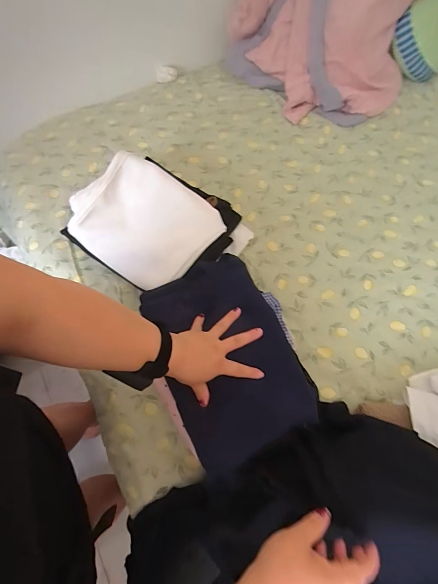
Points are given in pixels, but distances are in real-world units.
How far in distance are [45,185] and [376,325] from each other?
2.684 feet

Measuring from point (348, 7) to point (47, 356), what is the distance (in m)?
0.95

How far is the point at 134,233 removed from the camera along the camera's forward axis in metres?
0.64

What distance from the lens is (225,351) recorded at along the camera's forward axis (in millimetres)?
511

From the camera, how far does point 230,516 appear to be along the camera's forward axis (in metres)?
0.47

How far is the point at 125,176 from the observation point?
2.092 ft

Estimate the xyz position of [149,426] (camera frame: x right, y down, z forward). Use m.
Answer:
(-0.125, 0.245, 0.602)

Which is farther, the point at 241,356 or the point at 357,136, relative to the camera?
the point at 357,136

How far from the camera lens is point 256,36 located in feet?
2.82

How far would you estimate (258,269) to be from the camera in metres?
0.69

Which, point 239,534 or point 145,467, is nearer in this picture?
point 239,534

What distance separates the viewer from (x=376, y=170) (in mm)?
755

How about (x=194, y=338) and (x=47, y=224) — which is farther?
(x=47, y=224)

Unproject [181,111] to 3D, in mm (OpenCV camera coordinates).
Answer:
(-99, -485, 851)

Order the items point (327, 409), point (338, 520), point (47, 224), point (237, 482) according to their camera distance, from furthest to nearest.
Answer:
point (47, 224), point (327, 409), point (237, 482), point (338, 520)

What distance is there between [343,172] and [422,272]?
11.57 inches

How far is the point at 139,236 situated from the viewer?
0.64m

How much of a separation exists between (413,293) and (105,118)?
878 mm

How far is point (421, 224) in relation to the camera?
27.51 inches

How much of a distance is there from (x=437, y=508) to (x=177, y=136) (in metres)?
0.86

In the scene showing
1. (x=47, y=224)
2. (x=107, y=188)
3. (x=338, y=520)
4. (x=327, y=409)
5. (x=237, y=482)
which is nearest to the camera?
(x=338, y=520)

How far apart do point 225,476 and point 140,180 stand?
539 millimetres

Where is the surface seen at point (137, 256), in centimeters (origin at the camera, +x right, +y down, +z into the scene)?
(-16.0, -7.3, 64.6)
